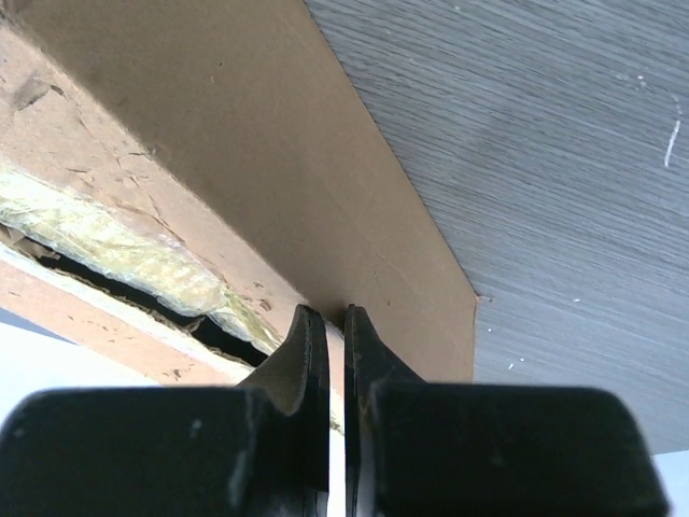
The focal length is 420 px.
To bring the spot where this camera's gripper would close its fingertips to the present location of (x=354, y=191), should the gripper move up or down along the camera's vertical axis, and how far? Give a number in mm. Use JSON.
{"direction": "up", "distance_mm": 45}

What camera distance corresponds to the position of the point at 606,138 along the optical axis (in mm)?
179

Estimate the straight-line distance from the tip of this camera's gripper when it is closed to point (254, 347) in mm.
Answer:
51

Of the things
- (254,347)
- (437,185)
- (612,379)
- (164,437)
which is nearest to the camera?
(164,437)

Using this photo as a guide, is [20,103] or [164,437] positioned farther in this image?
[20,103]

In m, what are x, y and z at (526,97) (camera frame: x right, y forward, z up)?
(0.075, 0.172, 0.067)

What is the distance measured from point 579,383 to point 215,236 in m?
0.373

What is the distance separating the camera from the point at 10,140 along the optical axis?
4.00 inches

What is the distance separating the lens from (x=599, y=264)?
243 millimetres

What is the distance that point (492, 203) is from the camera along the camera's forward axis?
22.3cm

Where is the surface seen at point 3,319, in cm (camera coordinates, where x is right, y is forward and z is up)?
(-50.1, 61.2, -8.6)

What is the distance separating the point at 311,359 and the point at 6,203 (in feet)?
0.350

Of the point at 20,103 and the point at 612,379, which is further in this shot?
the point at 612,379

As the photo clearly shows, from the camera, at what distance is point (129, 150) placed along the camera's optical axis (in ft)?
0.310

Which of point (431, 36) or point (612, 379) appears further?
point (612, 379)

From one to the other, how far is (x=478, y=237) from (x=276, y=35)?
16.1 cm

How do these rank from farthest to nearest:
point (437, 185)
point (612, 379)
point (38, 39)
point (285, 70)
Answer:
point (612, 379) → point (437, 185) → point (285, 70) → point (38, 39)

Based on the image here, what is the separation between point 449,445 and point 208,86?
0.106 m

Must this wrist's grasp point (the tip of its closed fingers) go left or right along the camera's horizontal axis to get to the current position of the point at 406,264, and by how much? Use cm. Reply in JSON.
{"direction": "right", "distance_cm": 3.1}

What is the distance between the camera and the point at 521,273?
26.5cm

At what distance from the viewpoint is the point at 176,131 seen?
0.099m

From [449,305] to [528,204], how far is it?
0.225ft

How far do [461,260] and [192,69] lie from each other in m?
0.203

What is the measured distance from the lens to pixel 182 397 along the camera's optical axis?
0.034 meters

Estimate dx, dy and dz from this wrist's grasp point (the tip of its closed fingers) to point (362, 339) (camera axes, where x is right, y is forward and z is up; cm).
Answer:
(0.8, -4.3, -0.2)

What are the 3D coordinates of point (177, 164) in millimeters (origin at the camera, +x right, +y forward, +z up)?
(-39, 98, 23)

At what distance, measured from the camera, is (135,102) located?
9.1 centimetres
